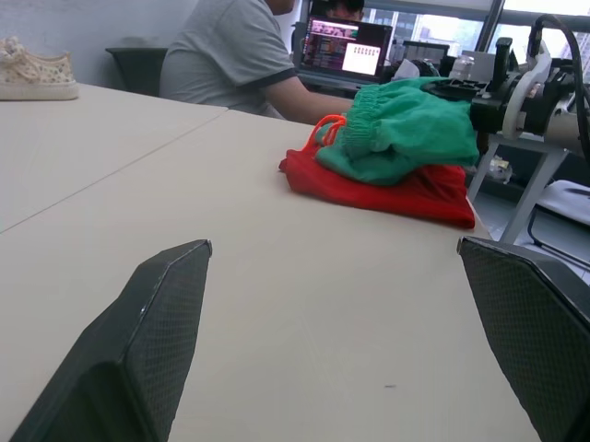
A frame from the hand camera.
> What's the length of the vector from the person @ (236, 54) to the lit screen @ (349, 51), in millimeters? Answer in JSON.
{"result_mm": 847}
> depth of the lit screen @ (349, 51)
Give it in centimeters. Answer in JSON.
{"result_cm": 155.3}
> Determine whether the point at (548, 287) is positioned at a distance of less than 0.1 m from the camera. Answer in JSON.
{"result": true}
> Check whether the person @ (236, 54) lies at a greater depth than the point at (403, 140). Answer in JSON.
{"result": true}
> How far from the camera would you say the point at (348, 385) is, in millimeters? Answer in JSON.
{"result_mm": 179}
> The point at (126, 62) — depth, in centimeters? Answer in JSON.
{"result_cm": 86.6}
